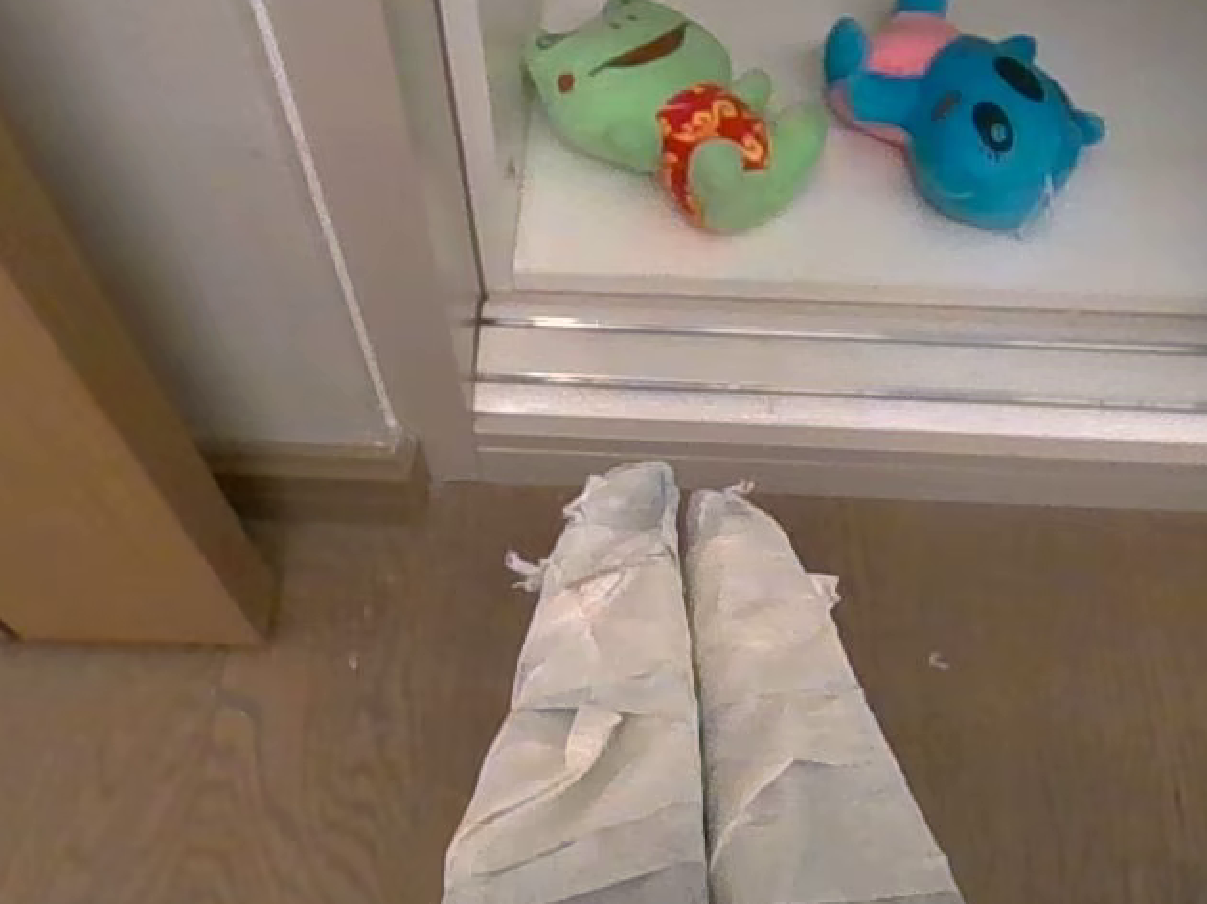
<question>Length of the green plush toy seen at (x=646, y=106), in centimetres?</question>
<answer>Roughly 18.3 centimetres.</answer>
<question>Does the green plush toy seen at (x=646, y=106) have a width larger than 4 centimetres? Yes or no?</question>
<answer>yes</answer>
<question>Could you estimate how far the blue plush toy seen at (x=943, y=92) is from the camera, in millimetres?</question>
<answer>Approximately 731 millimetres.</answer>
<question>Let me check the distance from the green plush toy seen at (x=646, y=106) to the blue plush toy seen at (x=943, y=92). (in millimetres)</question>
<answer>175 millimetres or so.</answer>
